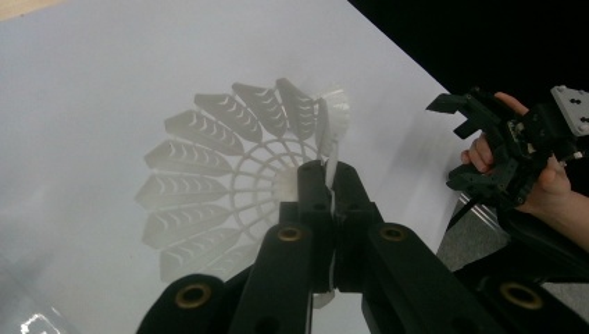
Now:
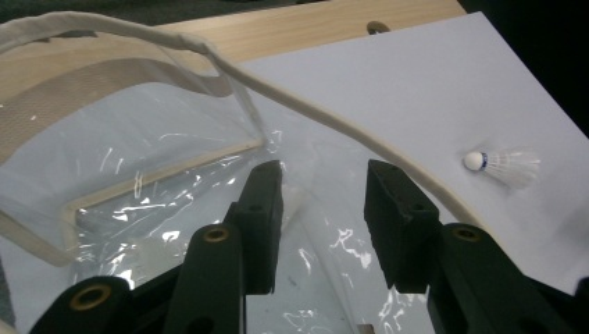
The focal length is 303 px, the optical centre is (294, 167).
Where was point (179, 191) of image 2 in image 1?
out of view
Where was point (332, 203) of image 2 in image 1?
[87, 243]
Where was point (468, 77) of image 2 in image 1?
[268, 14]
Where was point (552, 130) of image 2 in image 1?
[372, 54]
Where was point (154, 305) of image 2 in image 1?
on the gripper
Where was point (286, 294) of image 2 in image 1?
out of view
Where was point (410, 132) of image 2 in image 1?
[198, 104]
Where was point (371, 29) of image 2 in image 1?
out of view
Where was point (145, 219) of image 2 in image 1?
out of view
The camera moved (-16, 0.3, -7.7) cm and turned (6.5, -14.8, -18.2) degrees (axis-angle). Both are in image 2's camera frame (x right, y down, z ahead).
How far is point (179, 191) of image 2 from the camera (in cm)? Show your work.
Same point in image 1: out of view, so can't triangulate
Depth by eye ≈ 30.8 cm
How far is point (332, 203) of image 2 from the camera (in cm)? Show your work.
Same point in image 1: (87, 243)
Lens distortion: small
Without the rotation = (87, 243) rotated by (-6.5, 14.8, 18.2) degrees = (166, 217)
Disparity in x = 166 - 332 = -166 px
Pixels from centre = 166 - 294 = -128 px
Depth = (focal length × move right - pixels from centre × move ahead) / disparity = (303 × (-16) - (-128) × (-7.7)) / (-166) = (-4848 - 985.6) / (-166) = -5833.6 / (-166) = 35.1 cm
